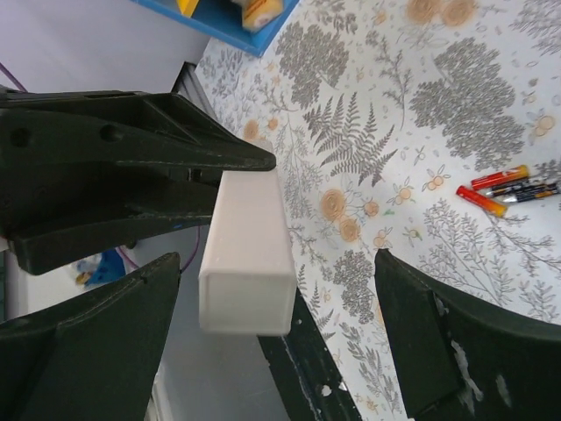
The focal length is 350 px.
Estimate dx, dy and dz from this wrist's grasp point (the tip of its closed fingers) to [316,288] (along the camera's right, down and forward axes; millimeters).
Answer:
(48, 78, 299)

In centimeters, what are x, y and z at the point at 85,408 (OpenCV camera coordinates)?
(-4.4, 4.4, 7.7)

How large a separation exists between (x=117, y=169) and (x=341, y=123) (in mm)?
306

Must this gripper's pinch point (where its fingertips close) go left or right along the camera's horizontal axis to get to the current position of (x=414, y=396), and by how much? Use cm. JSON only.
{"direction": "right", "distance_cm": 4.2}

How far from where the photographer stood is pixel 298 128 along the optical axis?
48.6 centimetres

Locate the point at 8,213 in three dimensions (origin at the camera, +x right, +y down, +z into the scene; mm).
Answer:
(-118, 0, 148)

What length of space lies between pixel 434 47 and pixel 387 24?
0.071m

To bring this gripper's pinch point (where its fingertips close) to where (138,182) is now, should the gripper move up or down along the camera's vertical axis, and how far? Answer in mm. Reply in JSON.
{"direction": "up", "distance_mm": 38}

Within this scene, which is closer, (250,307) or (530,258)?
(250,307)

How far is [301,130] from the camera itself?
482 millimetres

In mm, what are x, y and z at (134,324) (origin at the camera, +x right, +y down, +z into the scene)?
(-43, 32, 101)

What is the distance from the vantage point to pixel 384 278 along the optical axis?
5.27 inches

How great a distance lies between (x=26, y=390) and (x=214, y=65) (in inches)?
27.09

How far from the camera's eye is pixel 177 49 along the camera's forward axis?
0.706 metres

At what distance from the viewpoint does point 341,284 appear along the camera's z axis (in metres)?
0.420

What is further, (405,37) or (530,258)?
(405,37)

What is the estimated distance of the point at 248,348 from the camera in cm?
54.9

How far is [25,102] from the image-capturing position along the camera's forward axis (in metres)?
0.143

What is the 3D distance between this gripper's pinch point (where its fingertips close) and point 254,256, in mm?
45

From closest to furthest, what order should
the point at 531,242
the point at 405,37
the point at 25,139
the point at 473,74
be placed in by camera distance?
the point at 25,139 < the point at 531,242 < the point at 473,74 < the point at 405,37

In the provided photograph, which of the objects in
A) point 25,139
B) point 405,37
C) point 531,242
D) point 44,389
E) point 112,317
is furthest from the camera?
point 405,37

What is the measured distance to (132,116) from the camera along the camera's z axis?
0.184 metres

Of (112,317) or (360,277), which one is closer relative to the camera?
(112,317)

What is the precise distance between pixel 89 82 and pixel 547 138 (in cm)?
76.3

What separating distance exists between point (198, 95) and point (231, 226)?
2.152 feet

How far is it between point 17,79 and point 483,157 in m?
0.774

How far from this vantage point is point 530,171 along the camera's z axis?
0.282m
